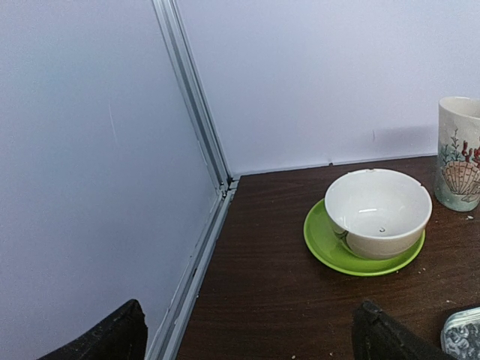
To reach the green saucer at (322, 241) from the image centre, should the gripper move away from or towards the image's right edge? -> towards
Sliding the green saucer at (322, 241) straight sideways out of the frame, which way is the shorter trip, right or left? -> right
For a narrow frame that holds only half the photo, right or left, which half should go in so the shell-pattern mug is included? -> right
